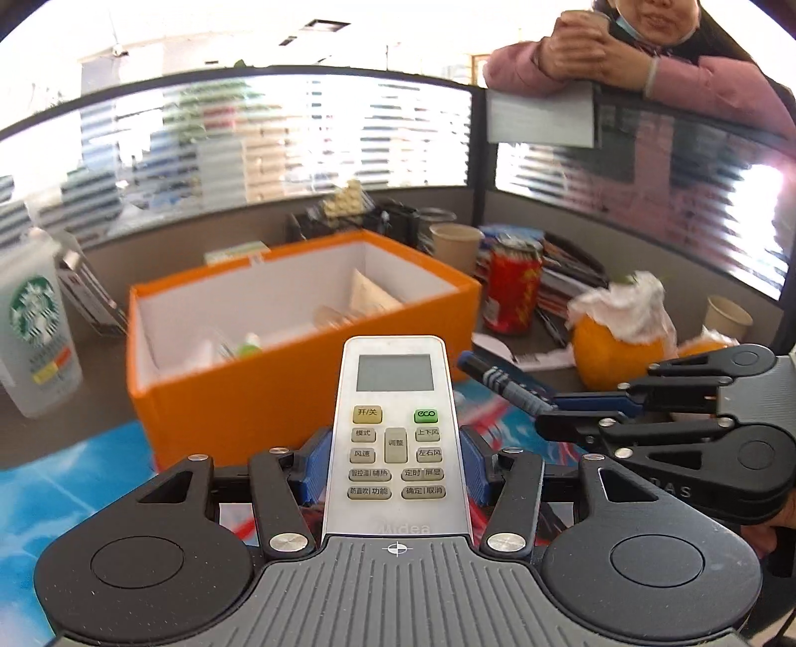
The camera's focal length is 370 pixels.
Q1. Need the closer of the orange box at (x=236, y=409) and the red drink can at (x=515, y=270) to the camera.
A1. The orange box.

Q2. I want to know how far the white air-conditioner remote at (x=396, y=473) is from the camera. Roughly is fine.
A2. 13 cm.

